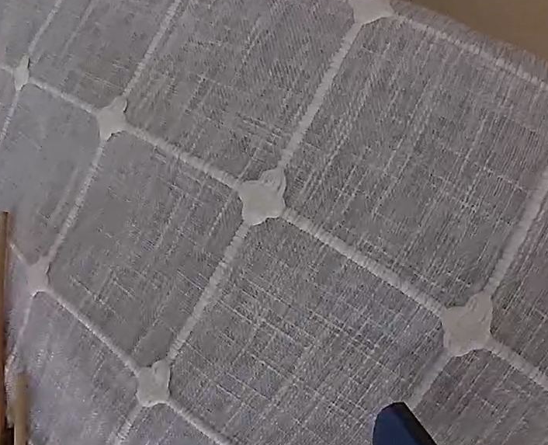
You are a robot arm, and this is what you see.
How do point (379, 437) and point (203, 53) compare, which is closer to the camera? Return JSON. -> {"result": "point (379, 437)"}
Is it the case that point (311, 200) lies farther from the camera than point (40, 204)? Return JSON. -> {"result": false}
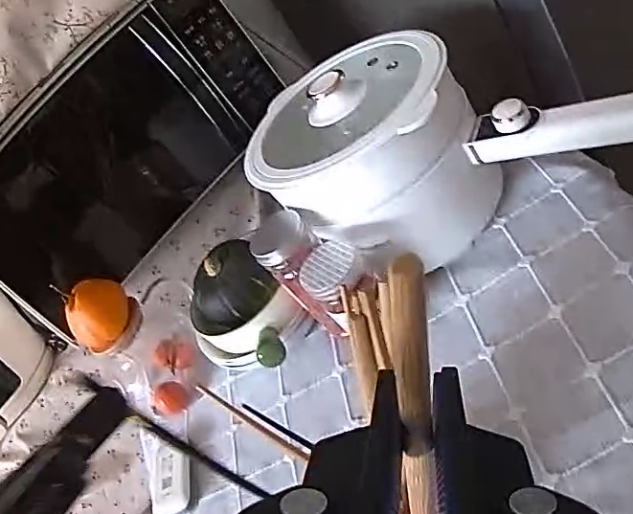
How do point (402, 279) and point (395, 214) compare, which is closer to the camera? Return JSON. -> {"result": "point (402, 279)"}
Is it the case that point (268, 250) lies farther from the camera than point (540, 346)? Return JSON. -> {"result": true}
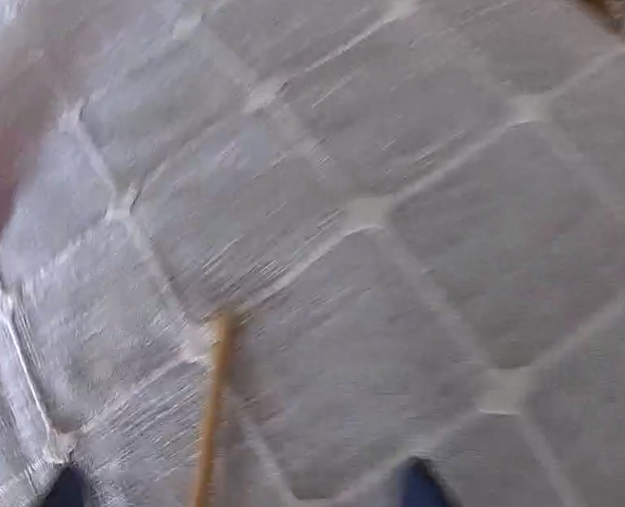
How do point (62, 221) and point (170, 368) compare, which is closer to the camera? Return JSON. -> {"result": "point (170, 368)"}
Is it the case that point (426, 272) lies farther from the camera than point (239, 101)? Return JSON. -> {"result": false}
